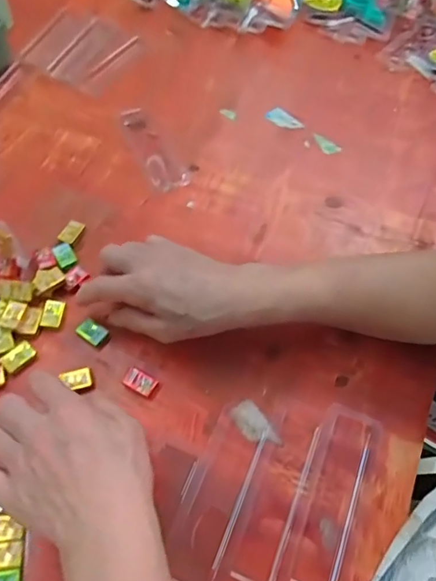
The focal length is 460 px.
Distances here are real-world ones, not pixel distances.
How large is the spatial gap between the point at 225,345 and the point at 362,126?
13.23 inches

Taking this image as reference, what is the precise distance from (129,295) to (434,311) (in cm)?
23.5

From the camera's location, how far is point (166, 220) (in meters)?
0.473

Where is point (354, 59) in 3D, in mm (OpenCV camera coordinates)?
(180, -304, 611)

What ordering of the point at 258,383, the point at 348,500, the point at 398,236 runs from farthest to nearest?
the point at 398,236, the point at 258,383, the point at 348,500

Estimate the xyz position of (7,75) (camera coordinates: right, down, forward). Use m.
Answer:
(-0.260, -0.266, 0.572)

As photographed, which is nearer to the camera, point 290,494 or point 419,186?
point 290,494

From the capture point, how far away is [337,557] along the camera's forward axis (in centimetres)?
33.0

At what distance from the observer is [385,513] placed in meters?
0.344

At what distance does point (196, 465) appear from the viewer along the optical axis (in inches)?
14.01

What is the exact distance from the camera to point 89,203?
1.582 ft

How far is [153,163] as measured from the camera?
0.510 meters

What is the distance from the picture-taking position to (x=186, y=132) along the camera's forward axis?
1.810ft

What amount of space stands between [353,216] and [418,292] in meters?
0.162

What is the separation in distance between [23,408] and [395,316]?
0.922 feet

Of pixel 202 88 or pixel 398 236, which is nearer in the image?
pixel 398 236

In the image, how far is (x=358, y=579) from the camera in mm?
324

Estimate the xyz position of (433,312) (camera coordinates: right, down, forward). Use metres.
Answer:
(0.167, 0.017, 0.360)

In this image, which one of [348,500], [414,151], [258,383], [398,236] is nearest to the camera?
[348,500]

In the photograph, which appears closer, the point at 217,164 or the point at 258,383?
the point at 258,383

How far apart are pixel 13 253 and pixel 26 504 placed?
8.99 inches

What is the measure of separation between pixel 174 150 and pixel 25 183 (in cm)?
16.7

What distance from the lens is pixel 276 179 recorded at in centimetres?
51.2
